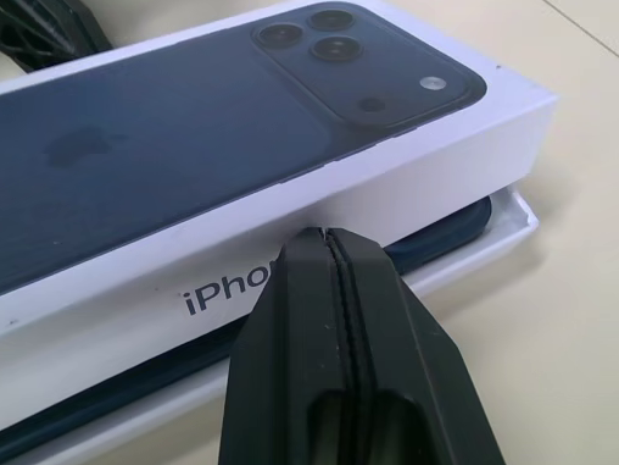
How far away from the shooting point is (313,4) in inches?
6.09

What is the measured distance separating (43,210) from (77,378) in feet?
0.109

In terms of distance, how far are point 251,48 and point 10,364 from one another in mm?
100

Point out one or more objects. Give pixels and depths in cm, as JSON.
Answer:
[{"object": "navy phone", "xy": [446, 232], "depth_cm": 12.2}, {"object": "white box", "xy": [517, 216], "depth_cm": 13.6}]

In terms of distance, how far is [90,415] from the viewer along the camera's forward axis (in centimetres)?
9.6

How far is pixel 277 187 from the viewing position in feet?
0.310

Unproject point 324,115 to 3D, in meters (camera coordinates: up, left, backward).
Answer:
(0.027, -0.003, -0.112)

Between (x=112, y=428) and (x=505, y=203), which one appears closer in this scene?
(x=112, y=428)

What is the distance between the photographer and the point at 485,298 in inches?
5.14

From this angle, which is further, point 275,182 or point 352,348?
point 275,182

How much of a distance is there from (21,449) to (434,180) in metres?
0.101

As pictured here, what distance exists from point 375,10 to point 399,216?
0.080 metres

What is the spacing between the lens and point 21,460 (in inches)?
3.63

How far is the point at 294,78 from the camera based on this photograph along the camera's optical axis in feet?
0.405

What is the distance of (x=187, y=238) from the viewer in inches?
3.40

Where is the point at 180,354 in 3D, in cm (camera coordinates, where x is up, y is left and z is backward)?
(-2.6, 2.8, -10.2)

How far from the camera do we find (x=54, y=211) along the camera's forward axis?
9.1cm

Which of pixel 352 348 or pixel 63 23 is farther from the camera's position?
pixel 63 23
